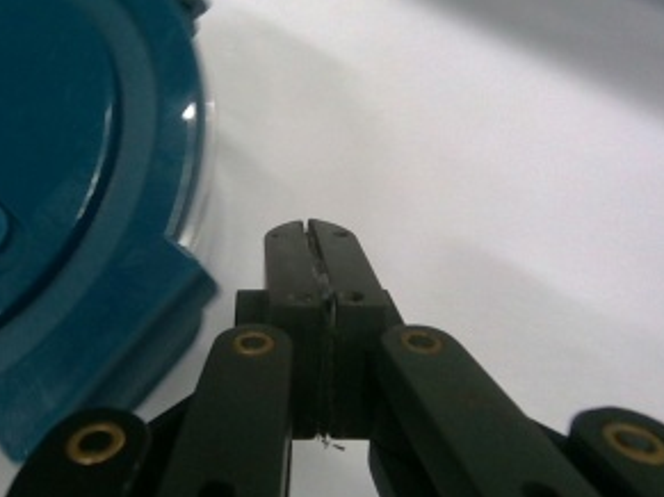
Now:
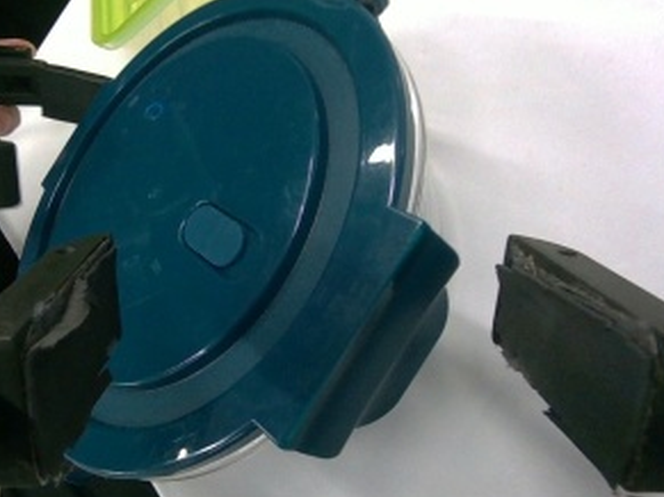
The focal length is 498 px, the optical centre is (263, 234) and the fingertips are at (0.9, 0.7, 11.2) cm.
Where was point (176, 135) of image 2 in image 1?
out of view
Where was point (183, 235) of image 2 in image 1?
out of view
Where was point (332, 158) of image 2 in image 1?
[119, 165]
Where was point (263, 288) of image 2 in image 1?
[22, 290]
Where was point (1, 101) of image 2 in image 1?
out of view
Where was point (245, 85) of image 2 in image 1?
[34, 47]
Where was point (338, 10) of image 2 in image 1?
[157, 2]
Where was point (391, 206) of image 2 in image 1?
[169, 236]
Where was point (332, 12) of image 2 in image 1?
[149, 1]
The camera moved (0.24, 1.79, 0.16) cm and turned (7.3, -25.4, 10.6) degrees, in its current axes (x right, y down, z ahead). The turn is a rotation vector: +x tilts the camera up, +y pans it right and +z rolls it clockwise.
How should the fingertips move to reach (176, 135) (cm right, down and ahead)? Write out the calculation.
In image 1: out of view, so can't triangulate
Depth by eye ≈ 14.9 cm
Right of the camera = (x - centre x) · depth / focal length = (176 - 263) · 14.9 / 498 = -2.6 cm
Down from the camera = (y - centre y) · depth / focal length = (135 - 234) · 14.9 / 498 = -3.0 cm
Offset = (right, down, depth) - fingertips = (-2.6, -3.0, 14.9) - (0.9, 0.7, 11.2) = (-3.5, -3.7, 3.7) cm
If I closed now, would that point be between the fingertips? no
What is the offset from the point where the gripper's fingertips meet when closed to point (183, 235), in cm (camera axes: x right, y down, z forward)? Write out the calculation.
In image 1: out of view, so can't triangulate
Depth by eye ≈ 13.0 cm
Right of the camera = (x - centre x) · depth / focal length = (183 - 263) · 13.0 / 498 = -2.1 cm
Down from the camera = (y - centre y) · depth / focal length = (235 - 234) · 13.0 / 498 = 0.0 cm
Offset = (right, down, depth) - fingertips = (-2.1, 0.0, 13.0) - (0.9, 0.7, 11.2) = (-3.0, -0.7, 1.8) cm
If I closed now, would that point be between the fingertips? no
